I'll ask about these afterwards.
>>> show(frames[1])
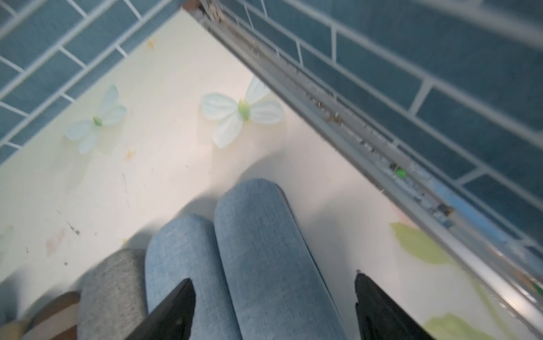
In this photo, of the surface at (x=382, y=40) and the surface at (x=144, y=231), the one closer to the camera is the surface at (x=382, y=40).
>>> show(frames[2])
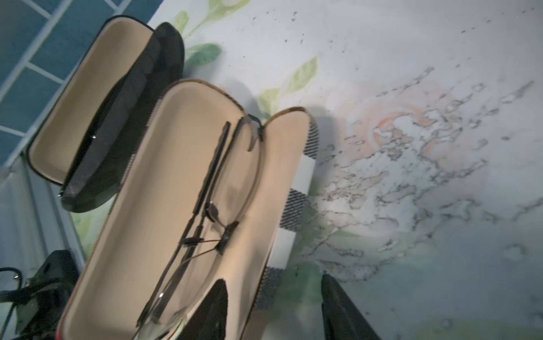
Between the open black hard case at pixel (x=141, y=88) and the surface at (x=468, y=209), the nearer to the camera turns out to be the surface at (x=468, y=209).
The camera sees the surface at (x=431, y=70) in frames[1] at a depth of 13.7 cm.
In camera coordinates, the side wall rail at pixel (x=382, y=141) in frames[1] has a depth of 22.7 cm.
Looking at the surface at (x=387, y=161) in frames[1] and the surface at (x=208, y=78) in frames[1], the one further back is the surface at (x=208, y=78) in frames[1].
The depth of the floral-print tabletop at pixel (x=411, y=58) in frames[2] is 12.2 cm.
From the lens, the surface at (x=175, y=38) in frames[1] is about 32.3 cm away.
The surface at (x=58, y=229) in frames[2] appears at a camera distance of 20.5 cm.
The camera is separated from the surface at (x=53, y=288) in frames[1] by 22.0 cm.
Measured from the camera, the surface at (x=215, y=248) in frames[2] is 12.5 cm away.
